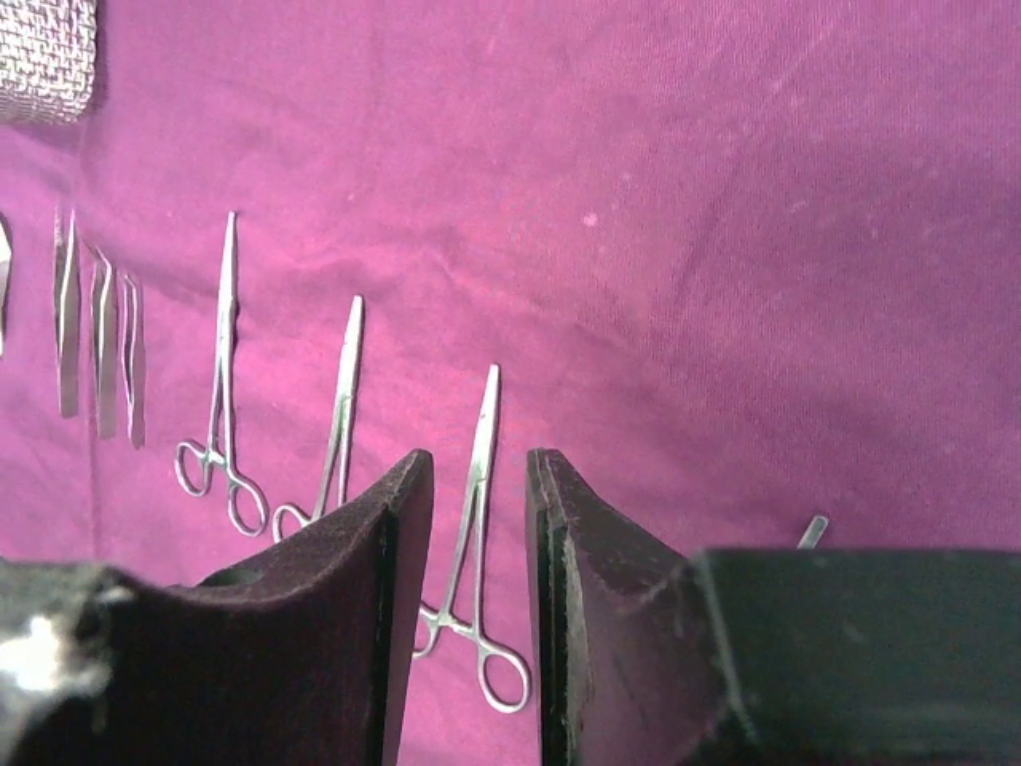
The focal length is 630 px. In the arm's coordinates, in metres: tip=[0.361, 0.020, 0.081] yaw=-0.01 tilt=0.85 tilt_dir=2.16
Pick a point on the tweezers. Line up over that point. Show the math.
Tweezers: at (66, 246)
Spot straight below the gripper: (589, 406)
Gap right in the picture: about -0.320 m
Gap up in the picture: about 0.050 m
Picture right, in the arm's axes = (cos(yaw), sin(yaw)) = (cos(-0.01), sin(-0.01)) = (1.000, -0.010)
Picture up, in the arm's axes = (-sin(yaw), cos(yaw)) = (0.010, 1.000)
Move = gap right * picture right + gap up * picture up = -0.320 * (1.000, -0.010) + 0.050 * (0.010, 1.000) = (-0.320, 0.053) m
Target = tip + move = (0.361, 0.020) + (-0.320, 0.053) = (0.041, 0.073) m
Distance to move = sqrt((-0.320)^2 + 0.053^2) = 0.324 m
Lined up to begin with (within 0.02 m)? 0.324 >= 0.02, so no
